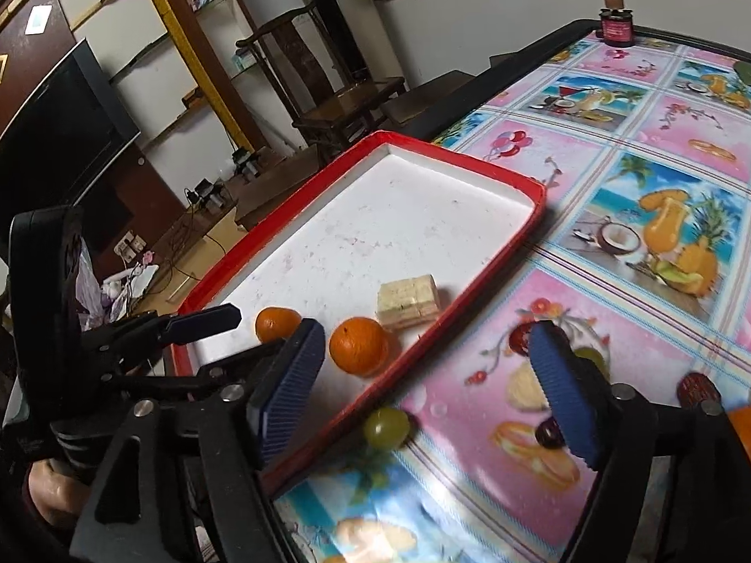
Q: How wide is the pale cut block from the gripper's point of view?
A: 3.8cm
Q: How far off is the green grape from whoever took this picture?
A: 15.9cm
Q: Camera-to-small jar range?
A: 40.1cm
